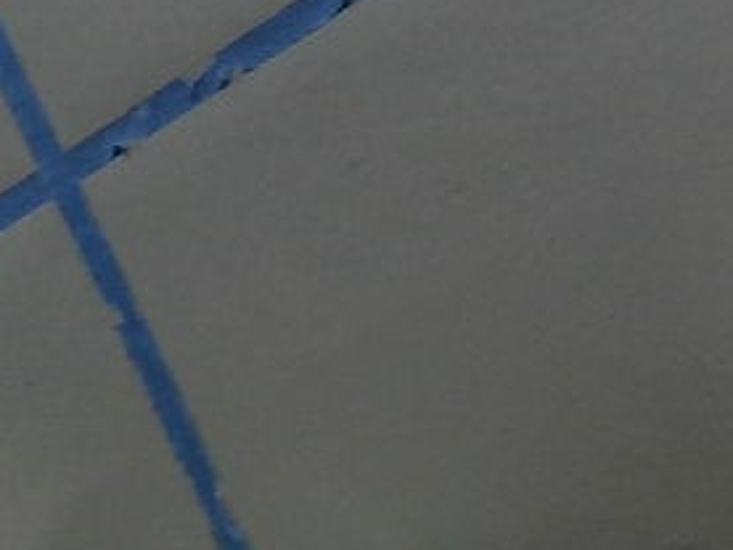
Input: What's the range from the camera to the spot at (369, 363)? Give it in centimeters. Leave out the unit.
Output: 31.3
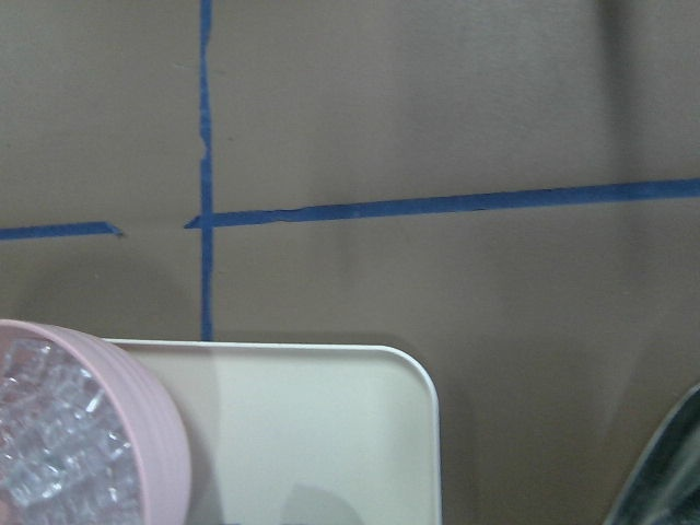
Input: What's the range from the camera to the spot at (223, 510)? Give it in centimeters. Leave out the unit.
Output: 34.6
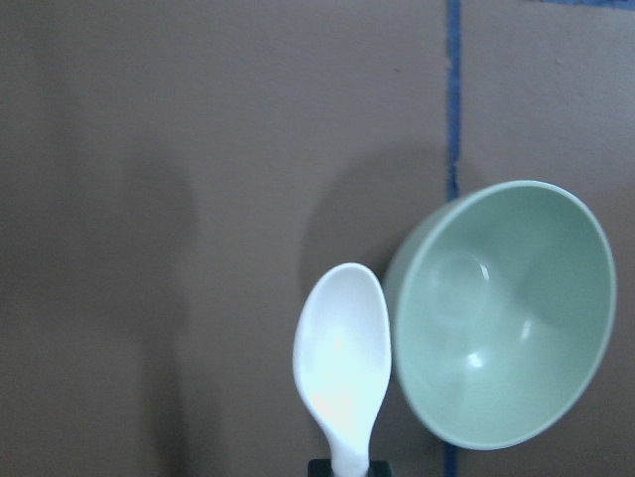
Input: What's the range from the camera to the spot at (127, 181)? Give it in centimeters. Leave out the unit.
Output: 21.1
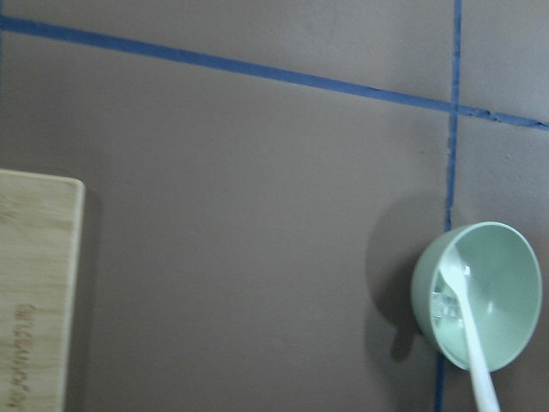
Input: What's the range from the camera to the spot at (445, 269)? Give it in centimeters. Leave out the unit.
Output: 39.3
